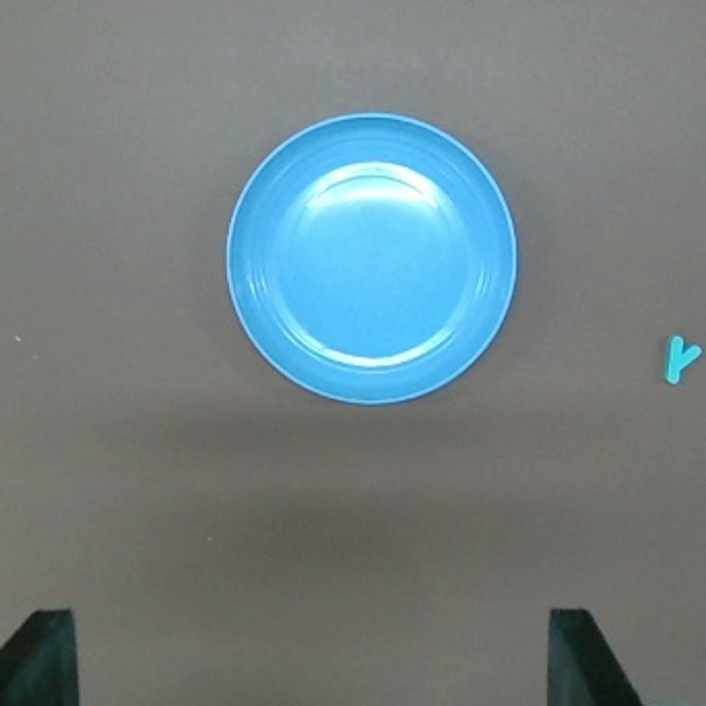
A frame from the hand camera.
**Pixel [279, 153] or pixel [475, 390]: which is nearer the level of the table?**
Pixel [475, 390].

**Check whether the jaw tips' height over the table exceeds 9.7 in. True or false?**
True.

